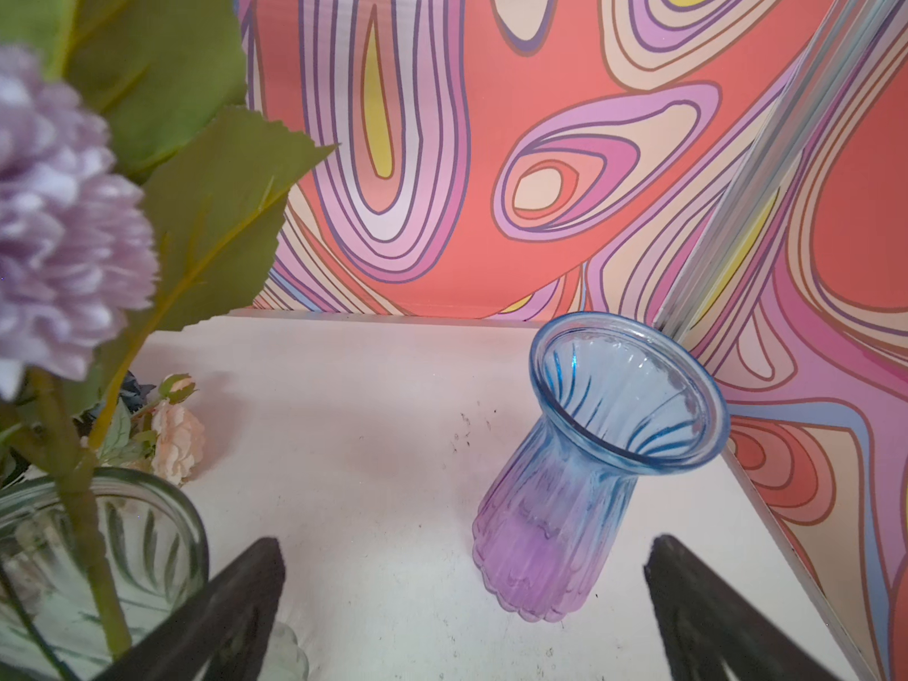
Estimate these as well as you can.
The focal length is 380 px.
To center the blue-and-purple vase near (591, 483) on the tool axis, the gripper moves 7.2 cm right and 7.4 cm down.
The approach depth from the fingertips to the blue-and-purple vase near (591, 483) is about 9.3 cm.
